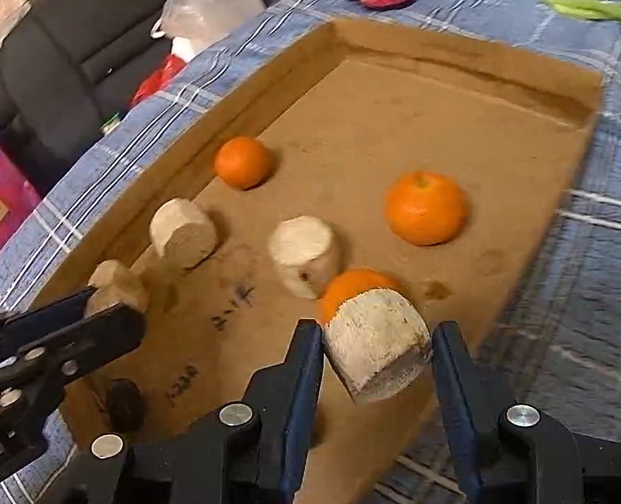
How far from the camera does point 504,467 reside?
66 mm

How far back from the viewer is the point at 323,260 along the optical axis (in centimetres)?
19.0

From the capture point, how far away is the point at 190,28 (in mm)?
689

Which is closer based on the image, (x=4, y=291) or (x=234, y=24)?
(x=4, y=291)

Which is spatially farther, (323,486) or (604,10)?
(604,10)

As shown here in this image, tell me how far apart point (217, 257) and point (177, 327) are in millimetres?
45

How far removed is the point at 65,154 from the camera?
3.122 ft

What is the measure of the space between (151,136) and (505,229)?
0.281 meters

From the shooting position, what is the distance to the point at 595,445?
65 mm

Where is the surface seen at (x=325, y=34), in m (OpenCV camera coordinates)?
(0.007, -0.161, 0.293)

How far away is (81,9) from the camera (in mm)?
842

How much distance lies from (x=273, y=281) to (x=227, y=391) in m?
0.060

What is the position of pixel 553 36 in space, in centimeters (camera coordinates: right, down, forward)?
(18.2, -16.5, 26.2)

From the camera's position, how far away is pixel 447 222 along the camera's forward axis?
183 mm

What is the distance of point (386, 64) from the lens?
290mm

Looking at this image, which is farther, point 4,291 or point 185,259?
point 4,291

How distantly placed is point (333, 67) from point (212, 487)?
1.010 feet

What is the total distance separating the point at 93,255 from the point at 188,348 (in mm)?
91

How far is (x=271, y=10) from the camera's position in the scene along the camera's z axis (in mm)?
398

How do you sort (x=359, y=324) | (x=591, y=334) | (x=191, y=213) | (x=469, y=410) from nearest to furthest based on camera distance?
(x=469, y=410), (x=359, y=324), (x=591, y=334), (x=191, y=213)

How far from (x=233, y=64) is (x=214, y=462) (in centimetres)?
35.4

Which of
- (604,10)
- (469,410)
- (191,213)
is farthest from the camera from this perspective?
(604,10)

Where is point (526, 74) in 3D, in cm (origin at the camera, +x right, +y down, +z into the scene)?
(12.3, -10.2, 21.2)
